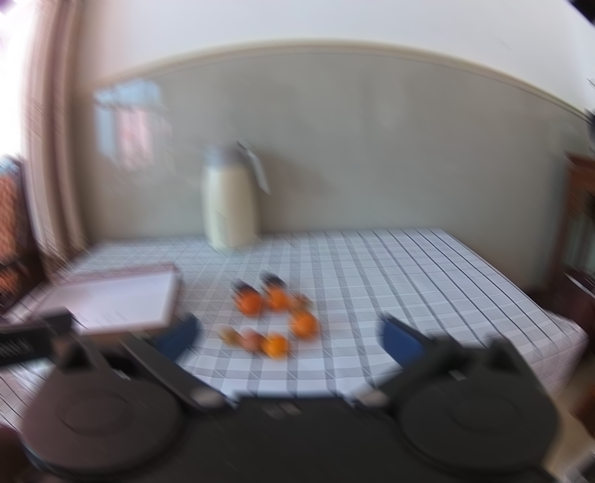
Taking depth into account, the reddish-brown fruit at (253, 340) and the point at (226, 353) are 4.8 cm apart.
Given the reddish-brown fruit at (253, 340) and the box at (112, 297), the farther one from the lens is the box.
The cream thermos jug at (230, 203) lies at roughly 65.9 cm from the camera.
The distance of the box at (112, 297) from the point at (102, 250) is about 36.6 cm.
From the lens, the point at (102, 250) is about 74.7 cm away.
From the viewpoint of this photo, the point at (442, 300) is 44.7 cm away.
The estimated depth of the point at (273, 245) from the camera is 73.5 cm.
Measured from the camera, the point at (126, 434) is 3.9 cm away.
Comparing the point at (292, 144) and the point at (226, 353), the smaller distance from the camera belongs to the point at (226, 353).
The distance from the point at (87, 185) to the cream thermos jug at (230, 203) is 57.9 cm.
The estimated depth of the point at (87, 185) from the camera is 75.5 cm.
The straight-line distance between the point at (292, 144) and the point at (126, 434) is 75.6 cm.
